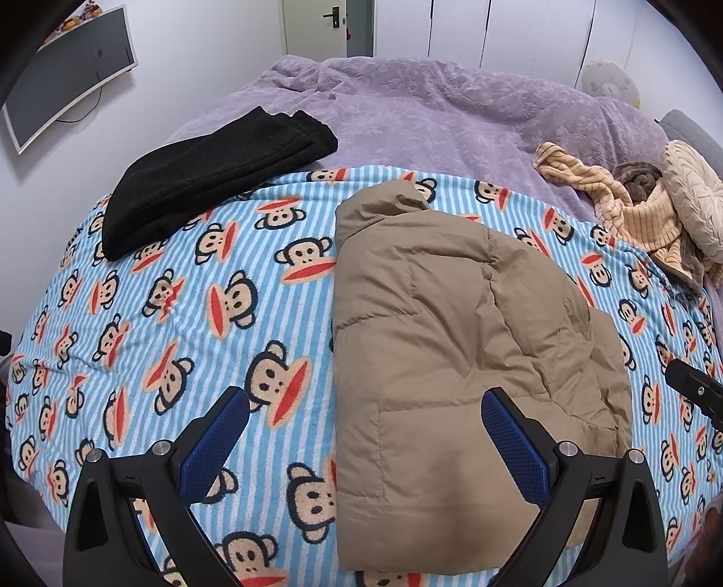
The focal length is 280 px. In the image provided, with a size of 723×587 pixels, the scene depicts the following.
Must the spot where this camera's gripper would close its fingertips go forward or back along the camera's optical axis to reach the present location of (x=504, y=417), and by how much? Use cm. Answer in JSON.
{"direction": "back", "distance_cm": 4.4}

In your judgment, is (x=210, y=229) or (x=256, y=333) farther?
(x=210, y=229)

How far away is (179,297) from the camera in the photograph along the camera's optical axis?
310mm

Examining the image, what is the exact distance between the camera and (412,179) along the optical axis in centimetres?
43.1

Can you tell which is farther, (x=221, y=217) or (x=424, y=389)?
(x=221, y=217)

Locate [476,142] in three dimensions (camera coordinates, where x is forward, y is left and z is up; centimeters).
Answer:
(50.6, -25.1, 37.1)

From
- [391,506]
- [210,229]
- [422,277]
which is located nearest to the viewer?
[391,506]

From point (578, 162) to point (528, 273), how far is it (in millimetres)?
561

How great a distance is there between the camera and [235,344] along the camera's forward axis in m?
0.284

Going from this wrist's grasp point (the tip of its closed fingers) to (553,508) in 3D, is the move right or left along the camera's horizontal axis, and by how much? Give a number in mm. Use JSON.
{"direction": "right", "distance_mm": 45}

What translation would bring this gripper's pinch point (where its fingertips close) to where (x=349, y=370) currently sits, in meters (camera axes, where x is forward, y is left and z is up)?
(0.070, 0.010, -0.010)

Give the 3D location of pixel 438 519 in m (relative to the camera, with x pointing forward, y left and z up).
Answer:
(0.135, -0.047, -0.133)

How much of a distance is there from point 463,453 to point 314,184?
16.17 inches

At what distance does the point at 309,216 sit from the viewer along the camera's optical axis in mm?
388

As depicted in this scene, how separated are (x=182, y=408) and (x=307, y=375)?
0.150 metres

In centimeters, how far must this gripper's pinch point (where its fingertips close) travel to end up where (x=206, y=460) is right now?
8.1

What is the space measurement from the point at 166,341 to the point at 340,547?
296 mm

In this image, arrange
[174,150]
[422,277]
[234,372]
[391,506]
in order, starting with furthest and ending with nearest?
[174,150], [234,372], [422,277], [391,506]

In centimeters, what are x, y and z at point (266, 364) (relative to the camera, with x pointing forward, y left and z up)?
(27.6, 10.1, -5.8)

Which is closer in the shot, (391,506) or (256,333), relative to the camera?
(391,506)

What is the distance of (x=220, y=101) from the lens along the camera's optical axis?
67.2cm

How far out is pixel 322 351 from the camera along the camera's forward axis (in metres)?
0.288

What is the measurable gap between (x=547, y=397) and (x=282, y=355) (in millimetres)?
251

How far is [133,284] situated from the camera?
0.320 meters

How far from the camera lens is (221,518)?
0.624 feet

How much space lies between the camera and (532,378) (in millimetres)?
176

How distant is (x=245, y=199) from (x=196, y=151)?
196mm
